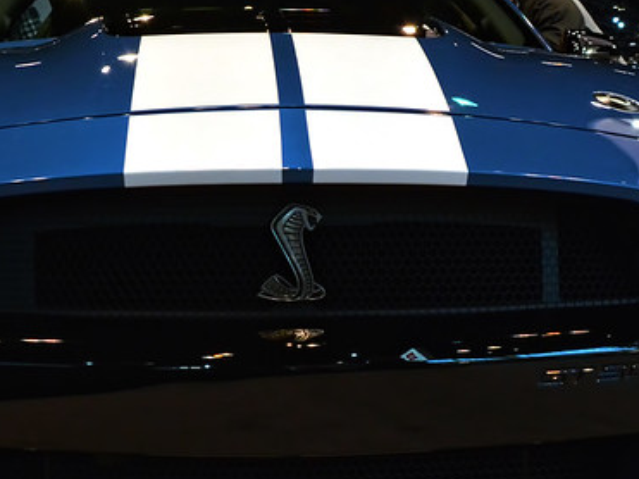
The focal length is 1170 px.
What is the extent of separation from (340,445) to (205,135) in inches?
14.5

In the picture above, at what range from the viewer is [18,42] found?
2122 millimetres

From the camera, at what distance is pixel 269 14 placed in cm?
222

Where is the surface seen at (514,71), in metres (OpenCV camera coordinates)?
(0.27, -0.23, 1.63)

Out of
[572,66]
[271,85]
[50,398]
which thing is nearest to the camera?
[50,398]

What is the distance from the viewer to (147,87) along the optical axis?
1448mm

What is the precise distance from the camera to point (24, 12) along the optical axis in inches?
97.4

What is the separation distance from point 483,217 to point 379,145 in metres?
0.15

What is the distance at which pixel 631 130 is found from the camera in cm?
142

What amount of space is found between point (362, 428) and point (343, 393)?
0.05 meters

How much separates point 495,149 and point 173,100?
1.26ft

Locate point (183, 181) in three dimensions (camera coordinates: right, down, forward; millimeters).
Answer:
(-143, -61, 1228)

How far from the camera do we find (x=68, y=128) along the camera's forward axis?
1.31 m

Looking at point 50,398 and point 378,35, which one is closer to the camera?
point 50,398

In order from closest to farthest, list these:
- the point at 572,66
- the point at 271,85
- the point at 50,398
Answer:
1. the point at 50,398
2. the point at 271,85
3. the point at 572,66

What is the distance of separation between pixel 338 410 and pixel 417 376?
9cm

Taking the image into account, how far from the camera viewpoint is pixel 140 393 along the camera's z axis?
1210mm

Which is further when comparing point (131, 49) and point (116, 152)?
point (131, 49)

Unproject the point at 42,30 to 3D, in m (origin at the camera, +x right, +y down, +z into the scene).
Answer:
(-0.57, -0.43, 2.40)

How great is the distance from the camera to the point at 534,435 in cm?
127

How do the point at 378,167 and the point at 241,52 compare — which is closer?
the point at 378,167

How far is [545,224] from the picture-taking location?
1355 millimetres

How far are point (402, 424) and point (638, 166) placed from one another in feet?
1.31
